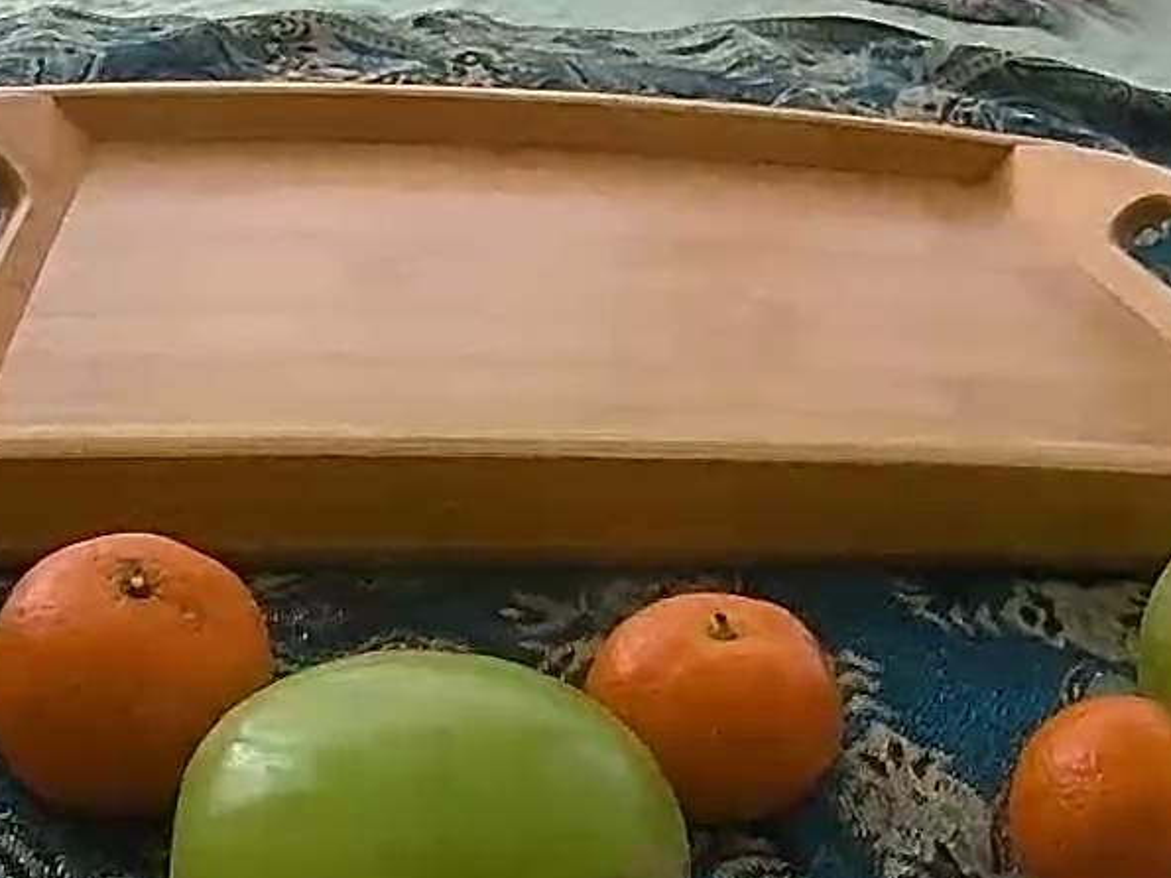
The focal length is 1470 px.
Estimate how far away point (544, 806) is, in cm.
12.5
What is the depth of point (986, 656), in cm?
23.8
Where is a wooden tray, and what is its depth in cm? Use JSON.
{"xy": [250, 319], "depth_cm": 32.4}
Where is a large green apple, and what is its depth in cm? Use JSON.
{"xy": [426, 861], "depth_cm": 12.1}
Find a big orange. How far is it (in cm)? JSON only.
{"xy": [121, 648], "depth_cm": 18.4}
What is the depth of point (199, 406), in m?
0.287
